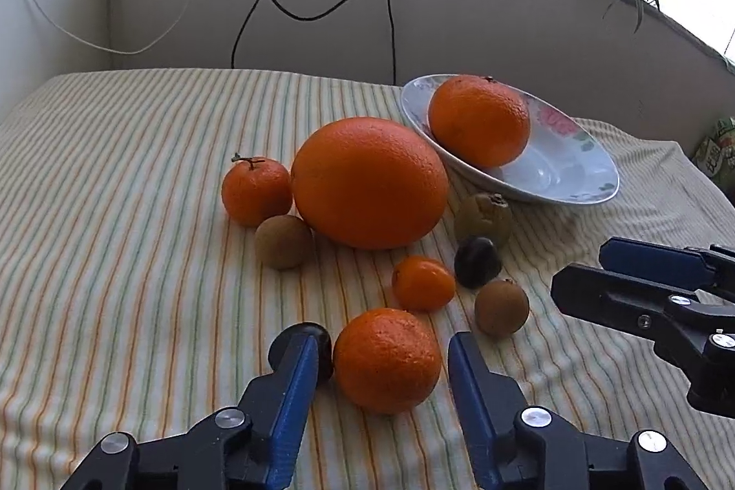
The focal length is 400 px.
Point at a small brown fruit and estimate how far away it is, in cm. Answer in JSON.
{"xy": [281, 240], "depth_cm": 17.3}
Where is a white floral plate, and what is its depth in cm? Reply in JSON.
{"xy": [561, 167], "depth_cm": 29.6}
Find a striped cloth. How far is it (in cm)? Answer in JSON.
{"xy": [76, 290], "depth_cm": 14.3}
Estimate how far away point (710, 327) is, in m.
0.08
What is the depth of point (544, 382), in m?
0.16
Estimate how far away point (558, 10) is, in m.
0.49
